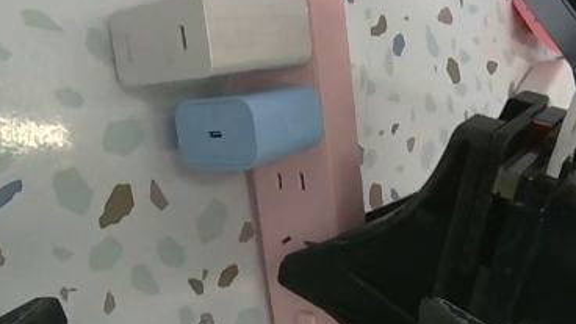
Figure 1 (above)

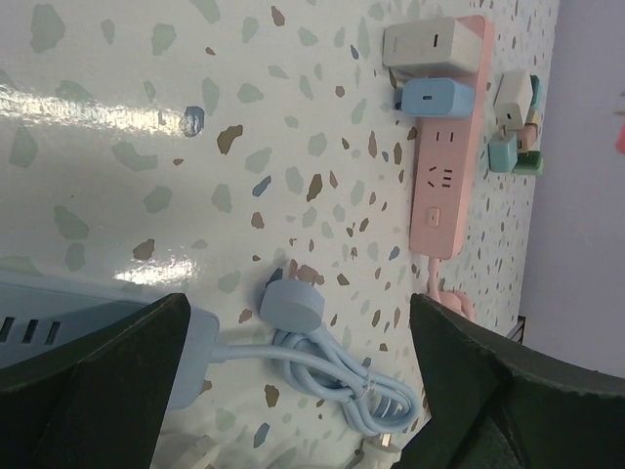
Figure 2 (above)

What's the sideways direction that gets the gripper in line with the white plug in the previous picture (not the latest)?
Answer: Left.
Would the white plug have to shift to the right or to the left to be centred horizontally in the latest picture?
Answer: Left.
